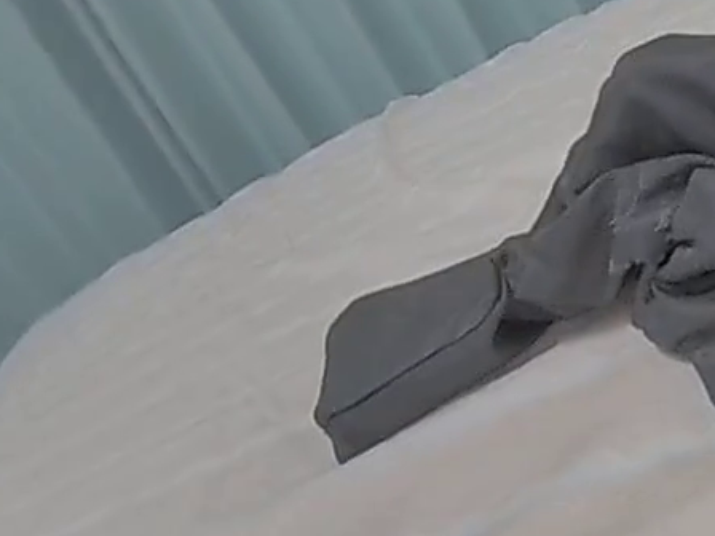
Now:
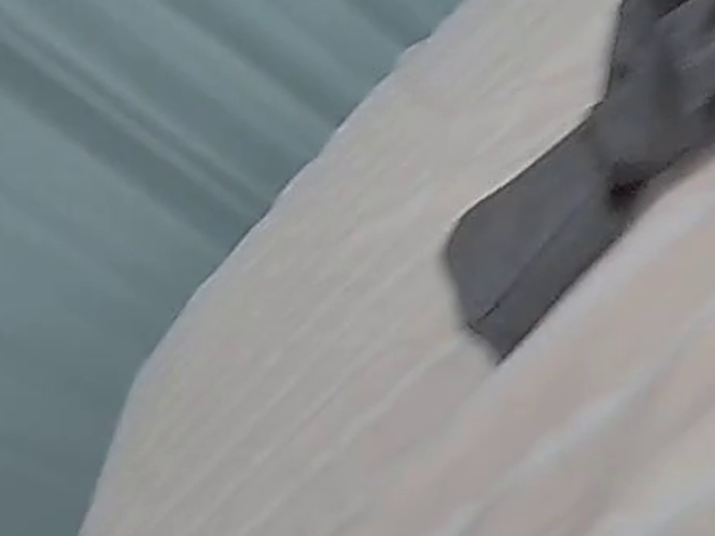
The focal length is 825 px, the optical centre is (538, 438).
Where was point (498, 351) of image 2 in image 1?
[343, 451]
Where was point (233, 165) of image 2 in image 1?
[201, 148]
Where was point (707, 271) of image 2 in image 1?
[569, 443]
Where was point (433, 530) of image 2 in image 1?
out of view
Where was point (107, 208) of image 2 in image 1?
[64, 150]
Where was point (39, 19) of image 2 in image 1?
out of view
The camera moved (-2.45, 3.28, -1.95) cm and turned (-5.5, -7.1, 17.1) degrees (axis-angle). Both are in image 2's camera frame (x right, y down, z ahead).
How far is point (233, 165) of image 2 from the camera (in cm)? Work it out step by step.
Match in image 1: (201, 148)
Lens distortion: too large to triangulate
Estimated depth ≈ 147.7 cm
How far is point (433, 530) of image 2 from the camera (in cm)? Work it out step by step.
Match in image 1: out of view, so can't triangulate
Estimated depth ≈ 41.2 cm
